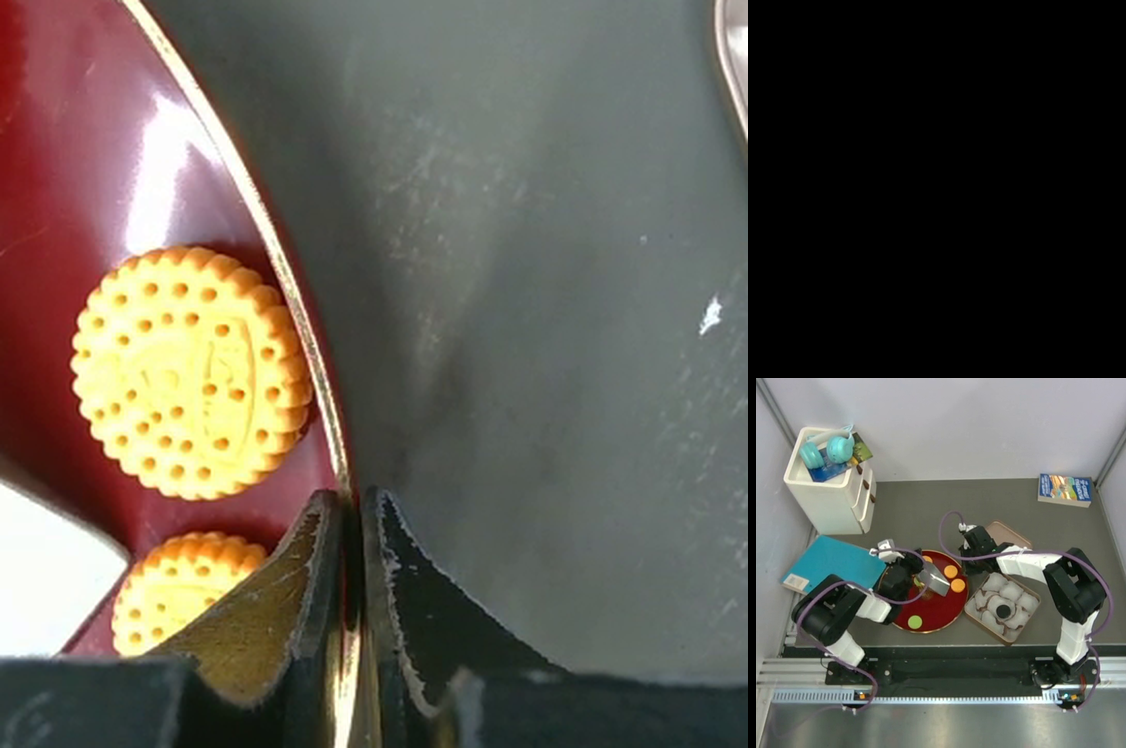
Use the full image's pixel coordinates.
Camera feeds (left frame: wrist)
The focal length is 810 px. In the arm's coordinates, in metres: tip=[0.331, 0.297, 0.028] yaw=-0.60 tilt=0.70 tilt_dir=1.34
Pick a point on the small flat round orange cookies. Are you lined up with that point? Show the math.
Small flat round orange cookies: at (193, 371)
Going straight down, the gripper lands at: (371, 489)
Gap right in the picture ≈ -0.027 m
Gap up in the picture ≈ 0.027 m
Picture right, in the arm's axes = (cos(yaw), sin(yaw)) = (cos(-0.60), sin(-0.60)) = (0.825, -0.565)
Picture up, in the arm's axes = (-sin(yaw), cos(yaw)) = (0.565, 0.825)
Move = gap right × picture right + gap up × picture up = -0.027 × (0.825, -0.565) + 0.027 × (0.565, 0.825) = (-0.007, 0.038) m
Target = tip + move = (0.331, 0.297) + (-0.007, 0.038) = (0.324, 0.335) m
Length of the move = √((-0.007)² + 0.038²) = 0.039 m
Lined up (within 0.02 m)? 0.039 ≥ 0.02, so no
